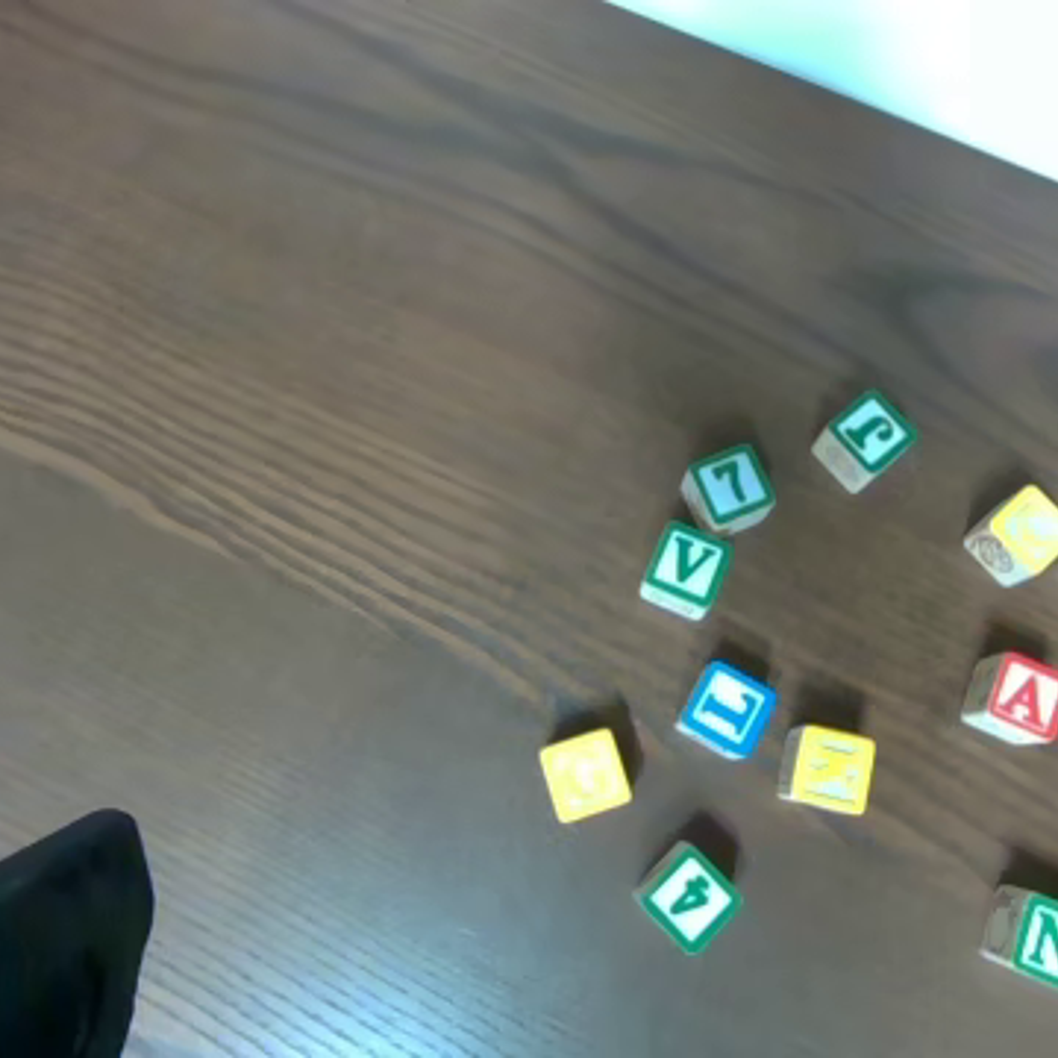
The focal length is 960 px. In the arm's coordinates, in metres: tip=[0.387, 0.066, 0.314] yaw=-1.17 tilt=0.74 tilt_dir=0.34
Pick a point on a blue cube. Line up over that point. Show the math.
Blue cube: pixel (733, 703)
Where the gripper would land: (557, 821)
Gap right in the picture ≈ 0.070 m
Gap up in the picture ≈ 0.047 m
Picture right, in the arm's axes = (cos(yaw), sin(yaw)) = (cos(-1.17), sin(-1.17)) = (0.390, -0.921)
Picture up, in the arm's axes = (-sin(yaw), cos(yaw)) = (0.921, 0.390)
Move = gap right · picture right + gap up · picture up = 0.070 · (0.390, -0.921) + 0.047 · (0.921, 0.390) = (0.071, -0.046) m
Target = tip + move = (0.387, 0.066) + (0.071, -0.046) = (0.458, 0.020) m
Length of the move = √(0.071² + (-0.046)²) = 0.085 m
Lined up already (within 0.02 m)? 0.085 ≥ 0.02, so no
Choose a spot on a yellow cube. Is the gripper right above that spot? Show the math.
Yellow cube: pixel (583, 768)
Where the gripper would land: (557, 821)
Gap right in the picture ≈ 0.009 m
Gap up in the picture ≈ 0.021 m
Picture right, in the arm's axes = (cos(yaw), sin(yaw)) = (cos(-1.17), sin(-1.17)) = (0.390, -0.921)
Picture up, in the arm's axes = (-sin(yaw), cos(yaw)) = (0.921, 0.390)
Move = gap right · picture right + gap up · picture up = 0.009 · (0.390, -0.921) + 0.021 · (0.921, 0.390) = (0.023, 0.000) m
Target = tip + move = (0.387, 0.066) + (0.023, 0.000) = (0.410, 0.066) m
Length of the move = √(0.023² + 0.000²) = 0.023 m
Lined up (within 0.02 m)? 0.023 ≥ 0.02, so no
